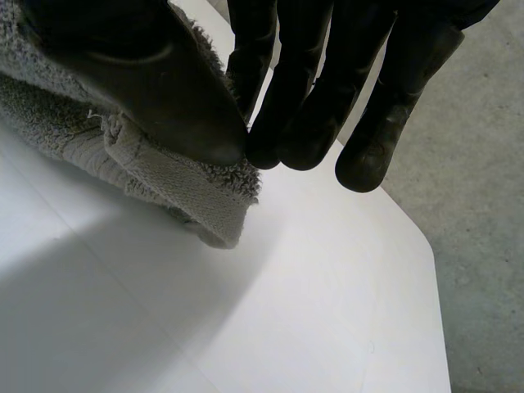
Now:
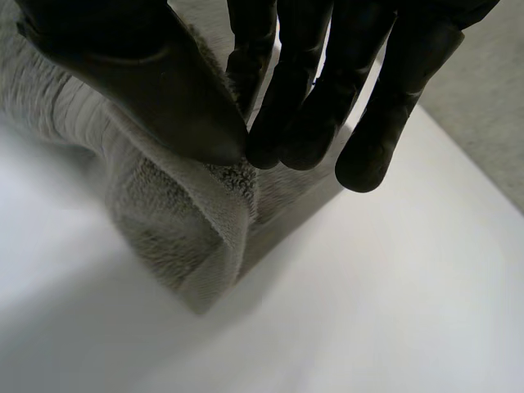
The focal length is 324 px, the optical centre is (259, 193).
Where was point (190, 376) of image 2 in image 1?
[53, 381]
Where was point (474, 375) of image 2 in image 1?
[358, 340]
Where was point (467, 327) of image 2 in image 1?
[352, 299]
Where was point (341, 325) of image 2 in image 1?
[232, 309]
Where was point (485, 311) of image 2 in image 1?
[368, 285]
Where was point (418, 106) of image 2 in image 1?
hidden
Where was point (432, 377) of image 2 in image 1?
[322, 348]
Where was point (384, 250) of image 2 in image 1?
[276, 237]
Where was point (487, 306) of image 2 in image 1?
[369, 280]
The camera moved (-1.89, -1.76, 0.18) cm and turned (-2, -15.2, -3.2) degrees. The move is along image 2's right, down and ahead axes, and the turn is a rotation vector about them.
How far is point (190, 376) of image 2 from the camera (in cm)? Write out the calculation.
Same point in image 1: (53, 381)
Lens distortion: small
With the camera's turn undone = (53, 381) rotated by (2, 15.2, 3.2) degrees = (153, 337)
Shift in y = 337 - 376 = -39 px
Pixels from centre = 337 - 193 = 144 px
Depth = (focal length * move down - pixels from centre * move ahead) / shift = (324 * (-1.76) - 144 * 0.18) / (-39) = (-570.24 - 25.92) / (-39) = -596.16 / (-39) = 15.3 cm
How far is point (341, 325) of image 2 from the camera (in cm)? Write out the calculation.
Same point in image 1: (232, 309)
Lens distortion: small
With the camera's turn undone = (232, 309) rotated by (2, 15.2, 3.2) degrees = (312, 298)
Shift in x = 312 - 341 = -29 px
Pixels from centre = 312 - 259 = 53 px
Depth = (focal length * move right - pixels from centre * move ahead) / shift = (324 * (-1.89) - 53 * 0.18) / (-29) = (-612.36 - 9.54) / (-29) = -621.9 / (-29) = 21.4 cm
